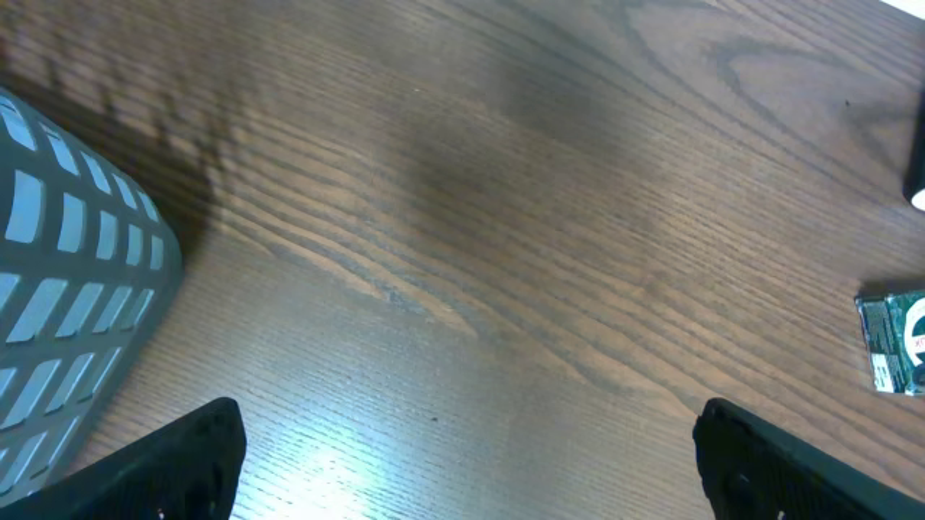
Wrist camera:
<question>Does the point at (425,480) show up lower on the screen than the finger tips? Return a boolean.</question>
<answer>true</answer>
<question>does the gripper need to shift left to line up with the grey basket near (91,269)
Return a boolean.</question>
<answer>true</answer>
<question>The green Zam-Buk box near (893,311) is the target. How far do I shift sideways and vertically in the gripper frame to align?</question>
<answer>right: 0.275 meters / down: 0.088 meters</answer>
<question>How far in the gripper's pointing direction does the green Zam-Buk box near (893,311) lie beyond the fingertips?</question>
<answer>0.183 meters</answer>
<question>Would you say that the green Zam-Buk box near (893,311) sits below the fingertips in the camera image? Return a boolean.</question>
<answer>false</answer>
